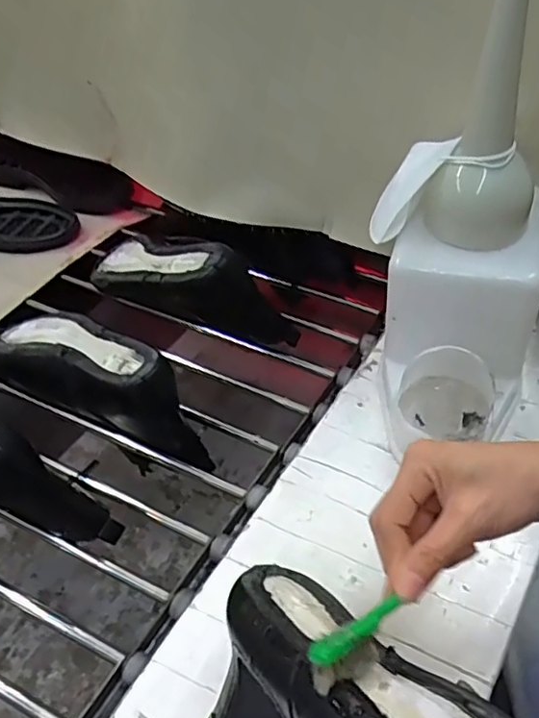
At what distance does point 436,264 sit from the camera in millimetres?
490

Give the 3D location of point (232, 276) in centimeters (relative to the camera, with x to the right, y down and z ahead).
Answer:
(-3.6, -8.6, 64.8)

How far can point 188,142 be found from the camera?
0.776 meters

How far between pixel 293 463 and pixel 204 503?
233mm

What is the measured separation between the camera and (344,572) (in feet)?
1.575

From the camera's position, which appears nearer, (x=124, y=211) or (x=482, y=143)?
(x=482, y=143)

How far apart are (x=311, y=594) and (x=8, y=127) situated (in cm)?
86.9

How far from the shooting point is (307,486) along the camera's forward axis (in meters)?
0.538

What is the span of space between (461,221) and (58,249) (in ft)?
1.981

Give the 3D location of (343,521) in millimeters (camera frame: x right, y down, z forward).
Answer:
(65, 143, 510)

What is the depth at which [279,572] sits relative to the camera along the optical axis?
395 millimetres

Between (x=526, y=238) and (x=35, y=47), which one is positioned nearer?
(x=526, y=238)

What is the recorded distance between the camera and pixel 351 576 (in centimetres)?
47.8

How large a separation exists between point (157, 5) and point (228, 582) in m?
0.605

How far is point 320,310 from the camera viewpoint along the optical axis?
2.585 feet

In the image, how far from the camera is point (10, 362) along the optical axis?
688 millimetres

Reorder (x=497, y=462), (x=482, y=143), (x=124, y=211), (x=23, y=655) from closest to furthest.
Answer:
(x=497, y=462) → (x=482, y=143) → (x=23, y=655) → (x=124, y=211)

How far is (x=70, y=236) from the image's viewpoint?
2.984 feet

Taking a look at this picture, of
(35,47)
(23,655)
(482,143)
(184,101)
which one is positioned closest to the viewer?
(482,143)

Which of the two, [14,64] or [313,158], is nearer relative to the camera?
[313,158]

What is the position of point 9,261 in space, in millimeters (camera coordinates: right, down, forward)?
(-352, -131, 881)

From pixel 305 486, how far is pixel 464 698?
0.276 m

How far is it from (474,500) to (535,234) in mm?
300
